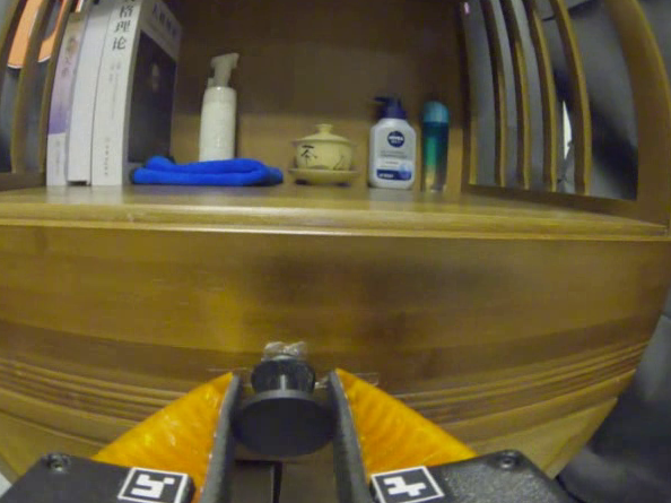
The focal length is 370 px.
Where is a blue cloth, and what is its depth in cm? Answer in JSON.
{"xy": [211, 173], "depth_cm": 34.9}
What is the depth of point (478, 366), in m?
0.148
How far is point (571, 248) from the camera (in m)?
0.139
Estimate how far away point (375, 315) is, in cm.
14.1
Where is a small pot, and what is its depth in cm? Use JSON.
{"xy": [321, 150], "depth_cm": 40.8}
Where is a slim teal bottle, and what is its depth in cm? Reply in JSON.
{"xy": [437, 116], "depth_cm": 44.7}
